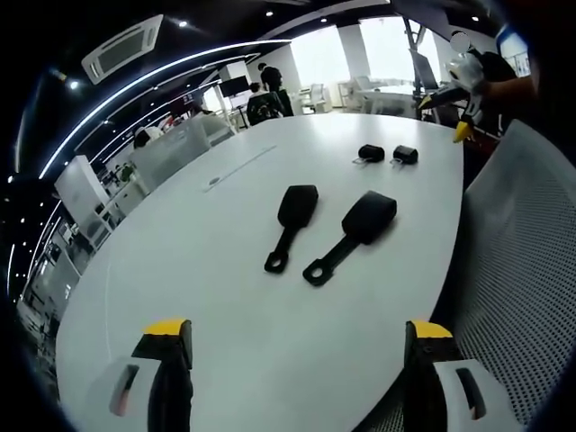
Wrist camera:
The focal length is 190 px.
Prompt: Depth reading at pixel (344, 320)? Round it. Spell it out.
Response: seventeen centimetres

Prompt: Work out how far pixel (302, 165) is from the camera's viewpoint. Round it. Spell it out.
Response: forty-three centimetres

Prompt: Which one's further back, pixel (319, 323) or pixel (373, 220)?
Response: pixel (373, 220)

